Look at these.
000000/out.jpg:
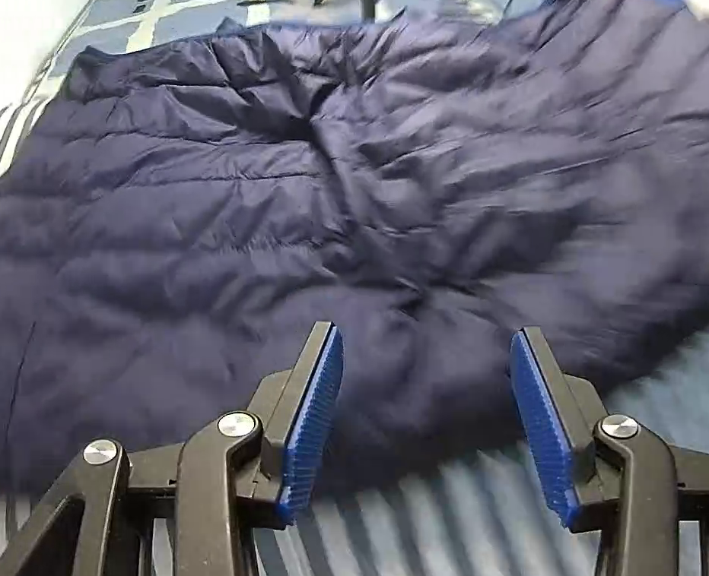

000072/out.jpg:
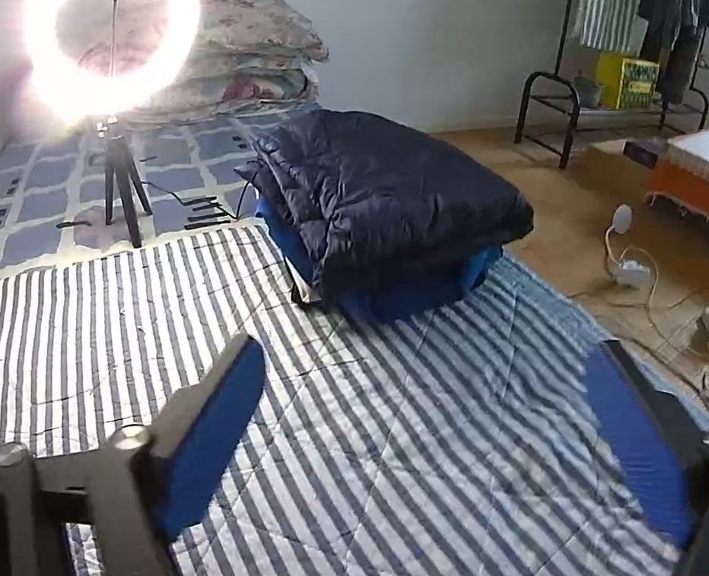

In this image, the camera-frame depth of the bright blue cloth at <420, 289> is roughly twenty-two inches.
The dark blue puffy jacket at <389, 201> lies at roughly twenty inches from the camera.
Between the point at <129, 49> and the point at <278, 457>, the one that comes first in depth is the point at <278, 457>.
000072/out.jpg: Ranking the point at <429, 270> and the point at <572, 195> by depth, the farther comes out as the point at <572, 195>.
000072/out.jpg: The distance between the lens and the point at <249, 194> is thirty-four inches.
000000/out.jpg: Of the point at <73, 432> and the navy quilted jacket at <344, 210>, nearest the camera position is the point at <73, 432>.
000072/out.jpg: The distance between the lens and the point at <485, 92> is eighty-three inches.
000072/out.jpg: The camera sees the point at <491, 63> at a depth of seventy-nine inches.
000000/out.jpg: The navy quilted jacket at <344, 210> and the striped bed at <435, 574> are eight inches apart.
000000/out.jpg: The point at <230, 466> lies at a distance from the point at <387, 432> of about five inches.
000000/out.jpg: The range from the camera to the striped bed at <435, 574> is six inches.
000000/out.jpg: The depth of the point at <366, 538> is seven inches.
